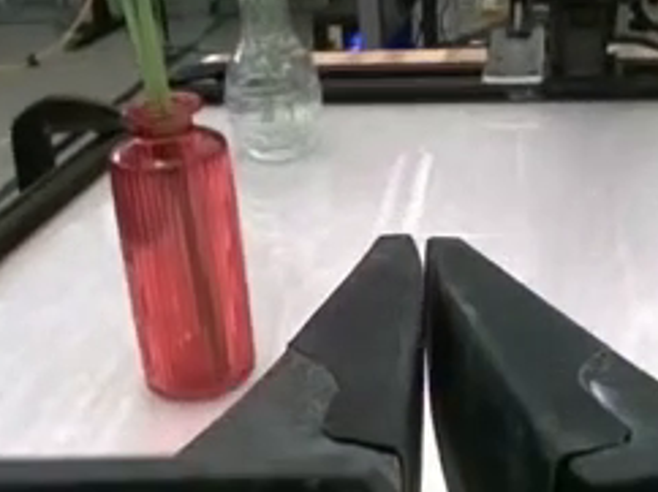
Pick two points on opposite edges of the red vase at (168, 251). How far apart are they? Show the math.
Actual span ≈ 5.2 cm
Edge pixels: (122, 259), (240, 239)
Span in the image = √((240 − 122)² + (259 − 239)²) = 120 px
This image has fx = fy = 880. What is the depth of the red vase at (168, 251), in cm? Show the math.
Distance = focal length × actual span / span in the image = 880 × 5.2 / 120 = 38.1 cm
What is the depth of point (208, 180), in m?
0.379
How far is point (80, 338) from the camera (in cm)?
46.2
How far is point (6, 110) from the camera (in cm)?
375.8
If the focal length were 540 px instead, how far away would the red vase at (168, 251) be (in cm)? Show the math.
Distance = focal length × actual span / span in the image = 540 × 5.2 / 120 = 23.4 cm
